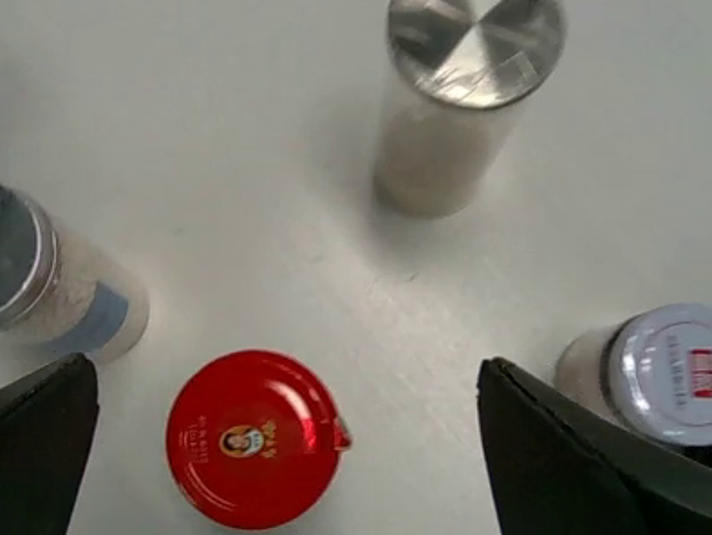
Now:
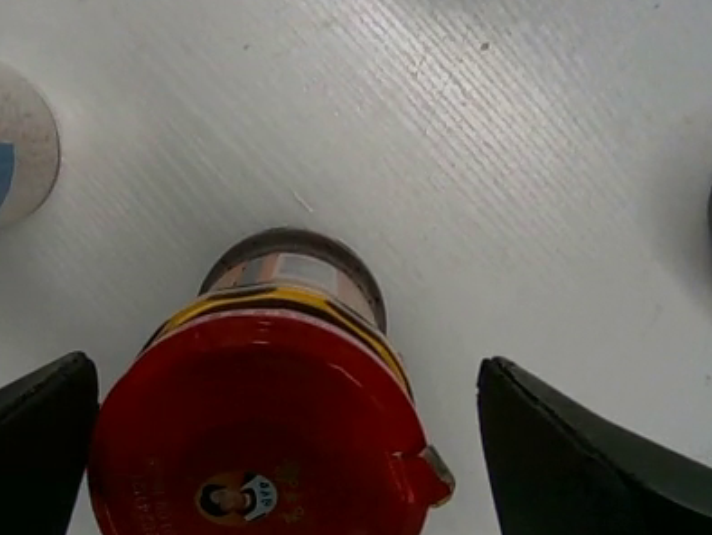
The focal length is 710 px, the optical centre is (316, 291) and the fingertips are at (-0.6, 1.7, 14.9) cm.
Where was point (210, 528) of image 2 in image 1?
[226, 458]
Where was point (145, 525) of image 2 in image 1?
[192, 454]
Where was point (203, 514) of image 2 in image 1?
[223, 449]
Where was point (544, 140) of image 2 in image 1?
[448, 335]
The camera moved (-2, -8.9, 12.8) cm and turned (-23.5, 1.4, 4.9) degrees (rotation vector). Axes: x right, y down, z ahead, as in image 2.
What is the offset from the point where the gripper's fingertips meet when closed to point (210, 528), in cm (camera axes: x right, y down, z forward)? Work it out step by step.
Same point in image 1: (226, 458)
Lens distortion: small
Corrected for the turn = (226, 458) rotated by (23.5, -1.4, -4.9) degrees = (211, 171)
Disparity in y = 171 − 528 = -357 px
Pixels from centre = 171 − 291 = -120 px
Depth = (focal length × move down − pixels from centre × move ahead) / disparity = (710 × (-8.9) − (-120) × 12.8) / (-357) = (-6319 − (-1536)) / (-357) = -4783 / (-357) = 13.4 cm
Right of the camera = (x − centre x) × depth / focal length = (210 − 316) × 13.4 / 710 = -2.0 cm
Down from the camera = (y − centre y) × depth / focal length = (528 − 291) × 13.4 / 710 = 4.5 cm
Offset = (right, down, depth) − fingertips = (-2.0, 4.5, 13.4) − (-0.6, 1.7, 14.9) = (-1.4, 2.8, -1.5) cm
Would the fingertips close on that exact spot? maybe
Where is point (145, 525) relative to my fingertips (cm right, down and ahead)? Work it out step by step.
Same point in image 1: (192, 454)
Lens distortion: small
Corrected for the turn = (192, 454) rotated by (23.5, -1.4, -4.9) degrees = (177, 170)
Disparity in y = 170 − 525 = -355 px
Pixels from centre = 170 − 291 = -121 px
Depth = (focal length × move down − pixels from centre × move ahead) / disparity = (710 × (-8.9) − (-121) × 12.8) / (-355) = (-6319 − (-1548.8)) / (-355) = -4770.2 / (-355) = 13.4 cm
Right of the camera = (x − centre x) × depth / focal length = (145 − 316) × 13.4 / 710 = -3.2 cm
Down from the camera = (y − centre y) × depth / focal length = (525 − 291) × 13.4 / 710 = 4.4 cm
Offset = (right, down, depth) − fingertips = (-3.2, 4.4, 13.4) − (-0.6, 1.7, 14.9) = (-2.6, 2.7, -1.5) cm
Would the fingertips close on that exact spot? maybe
